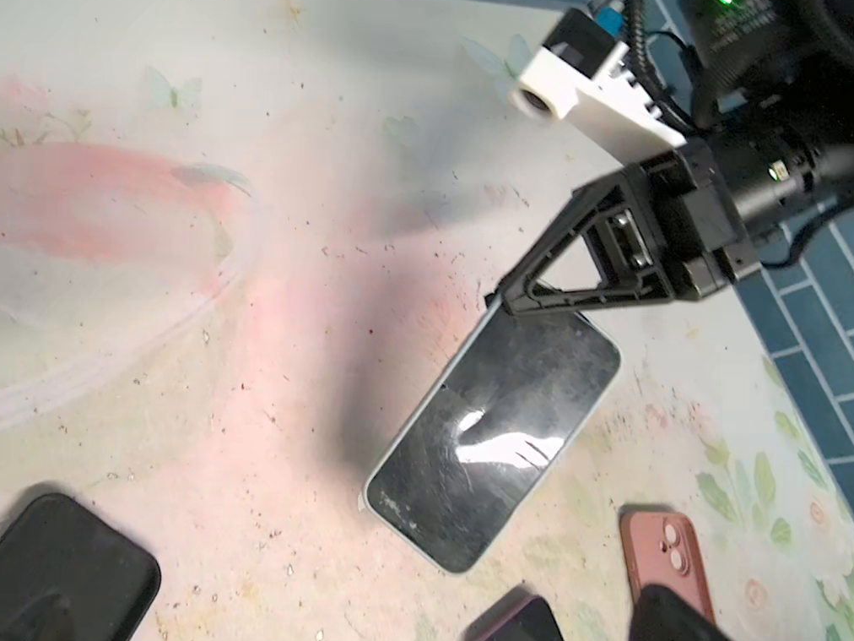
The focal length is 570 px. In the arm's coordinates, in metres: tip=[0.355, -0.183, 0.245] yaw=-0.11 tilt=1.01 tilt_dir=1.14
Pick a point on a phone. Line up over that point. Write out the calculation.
Phone: at (526, 379)
Going straight down, the gripper lands at: (126, 604)
Offset right in the image ≈ 0.166 m
Offset up in the image ≈ 0.095 m
Image right, in the arm's axes = (cos(yaw), sin(yaw)) = (cos(-0.11), sin(-0.11)) = (0.994, -0.110)
Image up, in the arm's axes = (-sin(yaw), cos(yaw)) = (0.110, 0.994)
Move = offset right * image right + offset up * image up = 0.166 * (0.994, -0.110) + 0.095 * (0.110, 0.994) = (0.175, 0.076) m
Target = tip + move = (0.355, -0.183) + (0.175, 0.076) = (0.530, -0.107) m
Length of the move = sqrt(0.175^2 + 0.076^2) = 0.191 m
Lined up before the move (within 0.02 m)? 0.191 >= 0.02, so no
